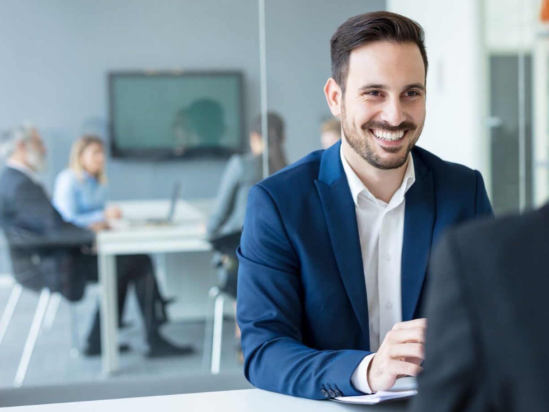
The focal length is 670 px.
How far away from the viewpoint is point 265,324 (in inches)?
55.7

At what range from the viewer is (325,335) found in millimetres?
1497

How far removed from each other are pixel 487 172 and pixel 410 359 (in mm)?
3198

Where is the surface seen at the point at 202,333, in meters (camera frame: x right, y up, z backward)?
(-0.39, -0.69, -3.64)

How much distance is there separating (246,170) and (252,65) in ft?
1.83

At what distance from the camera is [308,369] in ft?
4.09

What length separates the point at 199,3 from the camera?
3466 mm

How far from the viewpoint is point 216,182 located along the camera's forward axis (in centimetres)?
355

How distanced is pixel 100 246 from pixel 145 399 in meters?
2.35

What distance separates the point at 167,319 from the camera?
11.9 ft

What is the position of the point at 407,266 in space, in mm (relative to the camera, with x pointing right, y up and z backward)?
(310, -141, -1549)

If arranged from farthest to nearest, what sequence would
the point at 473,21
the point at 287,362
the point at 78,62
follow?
the point at 473,21 → the point at 78,62 → the point at 287,362

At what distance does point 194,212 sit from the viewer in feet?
11.7

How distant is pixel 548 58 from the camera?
4081 millimetres

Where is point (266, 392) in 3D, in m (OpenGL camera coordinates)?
(-0.01, -0.36, -1.30)

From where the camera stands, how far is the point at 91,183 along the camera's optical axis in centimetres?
346

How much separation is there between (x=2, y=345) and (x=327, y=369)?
2714 millimetres

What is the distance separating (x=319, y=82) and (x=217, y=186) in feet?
2.55

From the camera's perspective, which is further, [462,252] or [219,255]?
[219,255]

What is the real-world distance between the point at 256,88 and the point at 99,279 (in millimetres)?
1296

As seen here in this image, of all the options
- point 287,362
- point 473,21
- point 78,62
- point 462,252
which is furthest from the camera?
point 473,21

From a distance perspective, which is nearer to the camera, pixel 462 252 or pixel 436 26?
pixel 462 252

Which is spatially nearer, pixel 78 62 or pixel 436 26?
pixel 78 62
